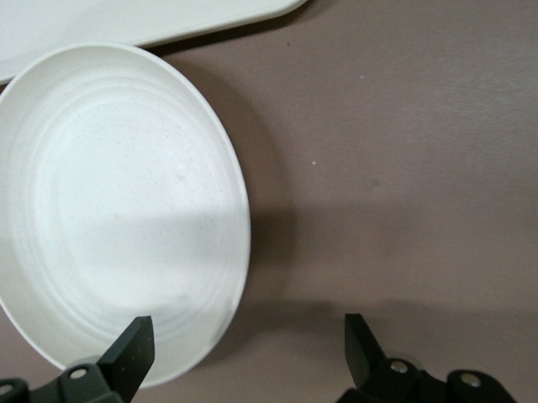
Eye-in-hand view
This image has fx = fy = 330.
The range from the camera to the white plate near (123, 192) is 20.4 centimeters.
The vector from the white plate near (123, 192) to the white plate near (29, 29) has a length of 12.6 centimeters.
